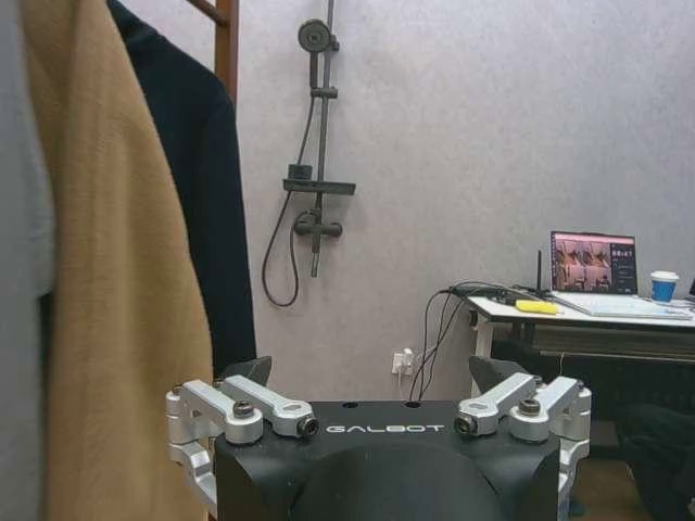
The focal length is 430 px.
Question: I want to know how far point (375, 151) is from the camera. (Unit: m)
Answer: around 1.76 m

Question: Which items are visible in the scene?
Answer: Garments, shower fixture, desk, laptop, cup, cables, wall socket, gripper

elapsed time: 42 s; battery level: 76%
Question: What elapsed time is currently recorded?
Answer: The recorded elapsed time is 42 seconds.

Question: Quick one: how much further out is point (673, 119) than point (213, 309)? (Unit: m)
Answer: around 1.18 m

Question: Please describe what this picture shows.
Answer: The picture shows an indoor space viewed from above a black and silver gripper, with hanging garments on the left, a shower fixture on a grey wall, and a desk bearing a laptop on the right.

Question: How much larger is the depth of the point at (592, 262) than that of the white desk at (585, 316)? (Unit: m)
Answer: around 0.28 m

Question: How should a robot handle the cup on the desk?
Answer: It should grip the cup gently around its side and keep it upright, in case it contains liquid.

